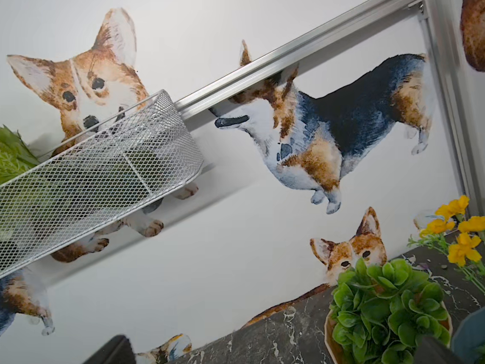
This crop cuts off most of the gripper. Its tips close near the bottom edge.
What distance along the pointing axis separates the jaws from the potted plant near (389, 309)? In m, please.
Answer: about 0.154m
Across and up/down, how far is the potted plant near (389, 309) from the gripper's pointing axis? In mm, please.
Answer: right: 121mm; down: 155mm
